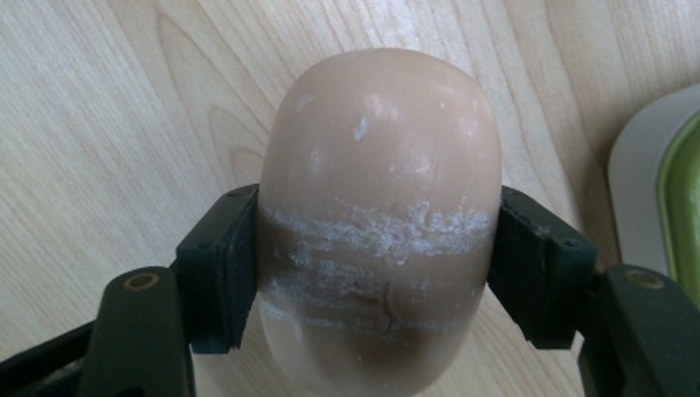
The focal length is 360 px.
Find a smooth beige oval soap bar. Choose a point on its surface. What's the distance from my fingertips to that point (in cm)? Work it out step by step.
Where the fingertips would meet: at (377, 219), depth ≈ 11.2 cm
Smooth beige oval soap bar: at (380, 197), depth ≈ 7.1 cm
Ahead = object depth - fingertip depth = 7.1 - 11.2 = -4.1 cm
Right of the fingertips ≈ -0.3 cm
Down from the fingertips ≈ -0.7 cm
Straight-line distance = sqrt(ahead^2 + right^2 + down^2) = sqrt((-4.1)^2 + (-0.3)^2 + (-0.7)^2) = 4.2 cm
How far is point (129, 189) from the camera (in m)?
0.121
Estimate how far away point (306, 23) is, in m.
0.113
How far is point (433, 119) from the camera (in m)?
0.071
